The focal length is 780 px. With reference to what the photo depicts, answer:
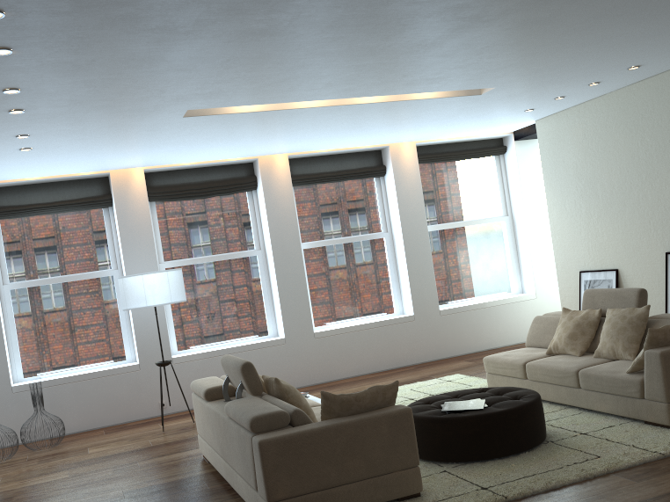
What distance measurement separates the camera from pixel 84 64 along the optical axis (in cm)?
490

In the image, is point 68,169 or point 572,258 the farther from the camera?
point 572,258

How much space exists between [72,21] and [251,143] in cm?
469

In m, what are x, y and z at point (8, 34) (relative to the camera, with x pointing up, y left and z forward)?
(1.14, 1.73, 4.17)

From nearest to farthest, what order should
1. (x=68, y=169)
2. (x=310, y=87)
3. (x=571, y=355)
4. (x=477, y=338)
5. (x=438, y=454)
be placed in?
1. (x=438, y=454)
2. (x=310, y=87)
3. (x=571, y=355)
4. (x=68, y=169)
5. (x=477, y=338)

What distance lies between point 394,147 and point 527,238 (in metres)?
2.42

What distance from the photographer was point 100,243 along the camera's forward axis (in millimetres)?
9676

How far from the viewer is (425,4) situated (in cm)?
470

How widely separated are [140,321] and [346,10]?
584 centimetres

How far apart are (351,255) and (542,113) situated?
310 centimetres

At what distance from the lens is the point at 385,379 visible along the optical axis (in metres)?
9.71

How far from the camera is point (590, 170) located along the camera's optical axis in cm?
936

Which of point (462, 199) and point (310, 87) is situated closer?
point (310, 87)

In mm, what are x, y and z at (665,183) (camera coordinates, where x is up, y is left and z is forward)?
(714, -3489, 8248)

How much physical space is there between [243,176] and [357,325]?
2.47 meters

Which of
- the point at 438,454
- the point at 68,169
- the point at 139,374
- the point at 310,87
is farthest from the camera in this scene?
the point at 139,374

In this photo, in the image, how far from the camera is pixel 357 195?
10.8 m

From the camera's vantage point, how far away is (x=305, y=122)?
26.2ft

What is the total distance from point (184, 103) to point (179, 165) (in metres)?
3.42

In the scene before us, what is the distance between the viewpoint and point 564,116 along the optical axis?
968 centimetres

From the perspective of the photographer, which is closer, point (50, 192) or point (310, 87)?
point (310, 87)

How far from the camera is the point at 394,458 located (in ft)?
15.7

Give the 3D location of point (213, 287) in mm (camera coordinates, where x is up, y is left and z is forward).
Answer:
(-478, 1571, 10062)
